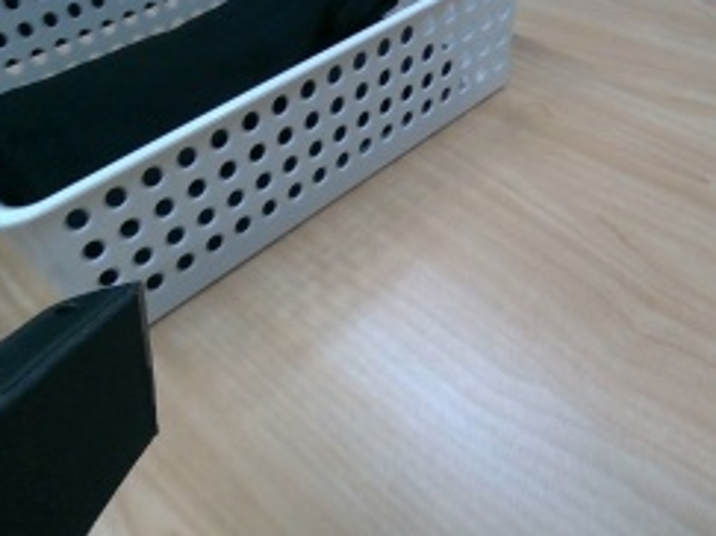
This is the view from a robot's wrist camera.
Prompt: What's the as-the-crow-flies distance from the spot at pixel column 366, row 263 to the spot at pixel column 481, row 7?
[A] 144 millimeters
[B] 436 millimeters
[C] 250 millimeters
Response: [A]

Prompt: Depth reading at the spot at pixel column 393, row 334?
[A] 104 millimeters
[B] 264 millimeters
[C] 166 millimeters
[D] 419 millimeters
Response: [B]

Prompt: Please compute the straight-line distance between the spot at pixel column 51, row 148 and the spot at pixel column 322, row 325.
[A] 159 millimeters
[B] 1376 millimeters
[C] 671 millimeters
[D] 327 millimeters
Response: [A]

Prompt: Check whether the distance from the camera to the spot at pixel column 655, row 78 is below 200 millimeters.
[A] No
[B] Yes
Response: [A]

